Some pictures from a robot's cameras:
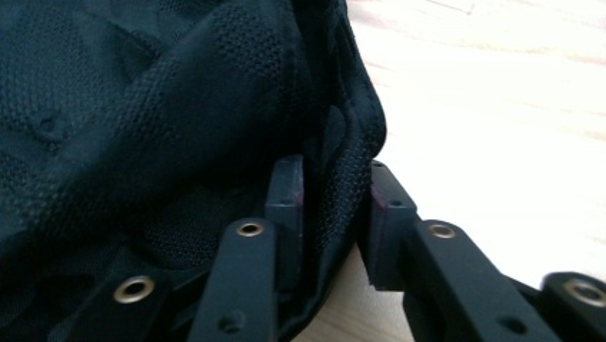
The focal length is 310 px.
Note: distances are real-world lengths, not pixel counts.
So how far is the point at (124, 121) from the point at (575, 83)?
Somewhere around 7.7 inches.

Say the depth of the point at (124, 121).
The depth is 2.7 inches.

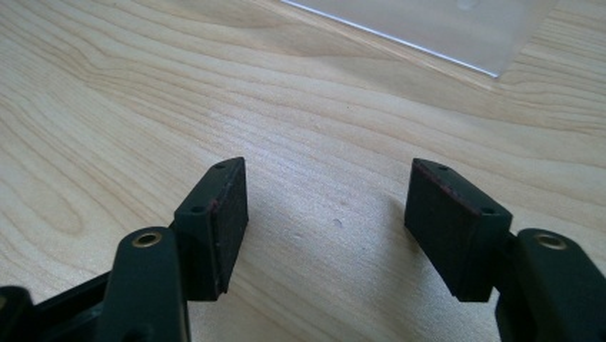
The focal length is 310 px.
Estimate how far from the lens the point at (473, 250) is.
It's roughly 2.8 inches from the lens.

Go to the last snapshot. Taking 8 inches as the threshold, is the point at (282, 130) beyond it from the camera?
No.

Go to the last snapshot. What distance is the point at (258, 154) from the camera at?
Its depth is about 5.4 inches.

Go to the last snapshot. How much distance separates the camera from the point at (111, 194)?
I'd estimate 5.1 inches.

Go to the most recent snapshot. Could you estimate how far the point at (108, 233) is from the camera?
About 4.7 inches from the camera.

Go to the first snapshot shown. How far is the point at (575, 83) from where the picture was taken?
Approximately 6.0 inches.

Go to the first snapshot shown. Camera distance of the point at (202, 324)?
1.8 inches.

